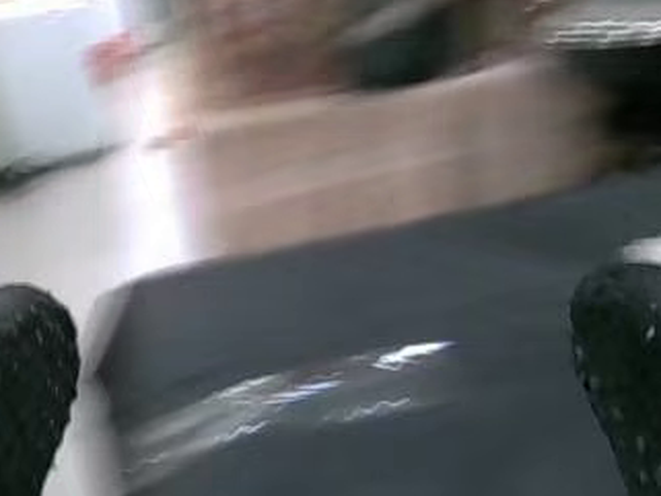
How far is the spot at pixel (190, 303) located from the spot at pixel (561, 110)?
(A) 11.5cm
(B) 54.8cm
(C) 25.1cm
Answer: (B)
please estimate depth for the spot at pixel (480, 93)
(A) 95.9cm
(B) 57.2cm
Answer: (A)
ok so the spot at pixel (559, 108) and the spot at pixel (190, 303), which one is further away from the camera in this shot
(A) the spot at pixel (190, 303)
(B) the spot at pixel (559, 108)
Answer: (B)
what is distance of the spot at pixel (206, 385) to the camera
(A) 206.1cm
(B) 43.1cm
(C) 72.6cm
(D) 122.3cm
Answer: (B)
How much farther from the viewer is the spot at pixel (561, 110) than the spot at pixel (169, 433)?
(A) 5.8cm
(B) 12.1cm
(C) 25.1cm
(D) 52.3cm
Answer: (D)
Depth of the spot at pixel (176, 412) from the viewer?
(A) 41.1cm
(B) 19.8cm
(C) 9.5cm
(D) 85.6cm
Answer: (A)
